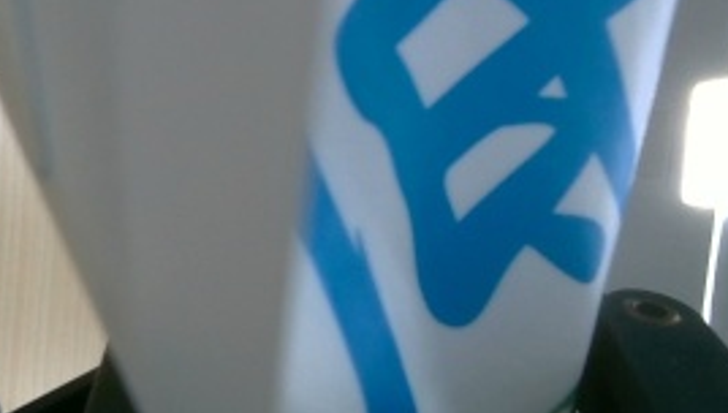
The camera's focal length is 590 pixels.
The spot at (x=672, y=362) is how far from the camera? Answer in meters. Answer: roughly 0.068 meters
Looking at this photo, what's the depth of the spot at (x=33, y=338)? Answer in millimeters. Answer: roughly 269 millimeters
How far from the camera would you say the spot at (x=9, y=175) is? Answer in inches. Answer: roughly 9.2 inches
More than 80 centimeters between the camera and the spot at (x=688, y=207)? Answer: yes
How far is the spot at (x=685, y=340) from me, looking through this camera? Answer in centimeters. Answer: roughly 7.1 centimeters
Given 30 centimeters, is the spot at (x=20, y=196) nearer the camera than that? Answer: yes
